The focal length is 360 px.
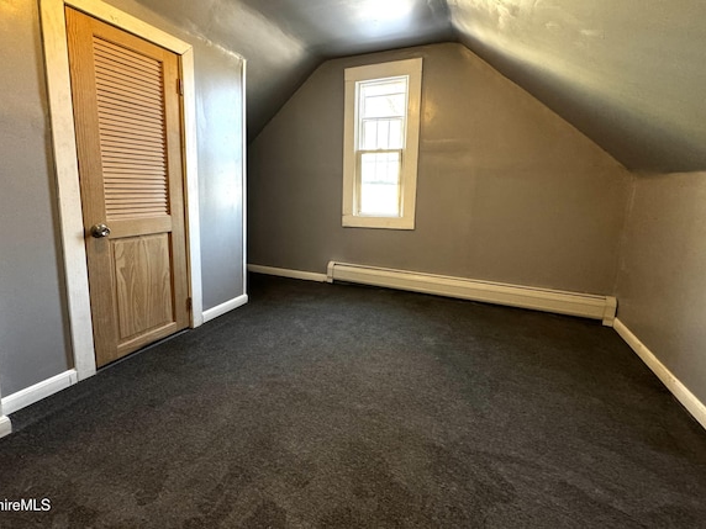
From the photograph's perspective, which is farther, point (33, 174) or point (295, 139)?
point (295, 139)

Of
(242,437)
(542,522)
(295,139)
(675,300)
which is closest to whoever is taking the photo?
(542,522)

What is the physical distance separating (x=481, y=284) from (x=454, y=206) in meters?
0.83

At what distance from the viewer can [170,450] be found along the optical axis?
5.08ft

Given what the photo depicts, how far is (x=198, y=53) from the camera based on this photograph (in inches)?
104

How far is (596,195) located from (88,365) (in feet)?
13.1

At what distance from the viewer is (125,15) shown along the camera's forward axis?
6.95 feet

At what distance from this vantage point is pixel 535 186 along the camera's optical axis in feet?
11.1

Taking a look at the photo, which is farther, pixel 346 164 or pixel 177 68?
pixel 346 164

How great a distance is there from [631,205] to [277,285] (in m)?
3.50

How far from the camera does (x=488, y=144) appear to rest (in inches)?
138

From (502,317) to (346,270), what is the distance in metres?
1.75

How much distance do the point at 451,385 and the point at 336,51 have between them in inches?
134

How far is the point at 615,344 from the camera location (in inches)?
109

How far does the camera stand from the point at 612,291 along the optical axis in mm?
3219

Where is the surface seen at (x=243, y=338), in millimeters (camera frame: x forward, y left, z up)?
(2722, 819, -555)

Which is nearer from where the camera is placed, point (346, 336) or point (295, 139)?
point (346, 336)

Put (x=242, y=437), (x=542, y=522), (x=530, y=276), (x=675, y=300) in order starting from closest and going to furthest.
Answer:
(x=542, y=522) → (x=242, y=437) → (x=675, y=300) → (x=530, y=276)

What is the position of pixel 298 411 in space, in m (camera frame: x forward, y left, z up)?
(1.85, 0.28, -0.75)

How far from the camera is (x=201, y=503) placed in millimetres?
1296

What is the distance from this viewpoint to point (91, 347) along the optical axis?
213 centimetres

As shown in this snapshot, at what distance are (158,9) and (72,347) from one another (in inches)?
83.4

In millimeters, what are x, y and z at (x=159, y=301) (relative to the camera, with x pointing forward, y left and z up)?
(2587, 1377, -264)
